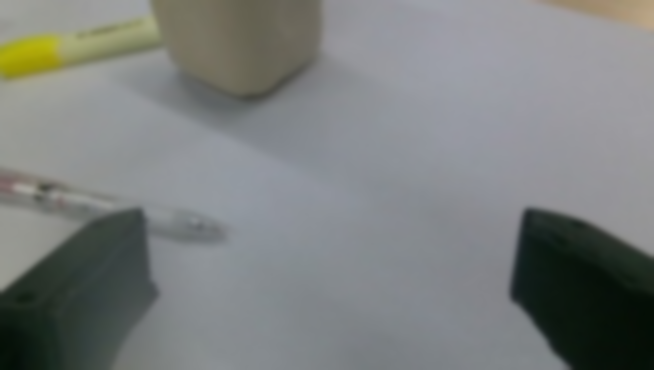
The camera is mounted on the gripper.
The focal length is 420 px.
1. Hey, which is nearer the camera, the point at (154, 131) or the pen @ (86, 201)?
The pen @ (86, 201).
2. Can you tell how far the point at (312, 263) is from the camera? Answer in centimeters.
17.8 centimetres.
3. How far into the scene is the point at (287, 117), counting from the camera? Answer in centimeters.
24.0 centimetres.
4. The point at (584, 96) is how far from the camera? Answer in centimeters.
25.2 centimetres.
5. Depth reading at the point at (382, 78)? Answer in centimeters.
26.4 centimetres.
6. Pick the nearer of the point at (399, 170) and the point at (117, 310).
The point at (117, 310).
